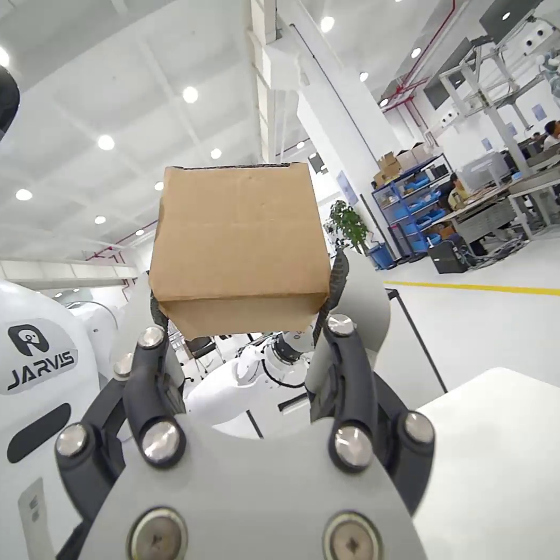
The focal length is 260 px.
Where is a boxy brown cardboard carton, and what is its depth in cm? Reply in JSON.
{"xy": [241, 259], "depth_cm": 11.4}
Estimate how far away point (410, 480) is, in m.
0.060
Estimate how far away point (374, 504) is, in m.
0.050
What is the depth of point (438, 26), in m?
4.794
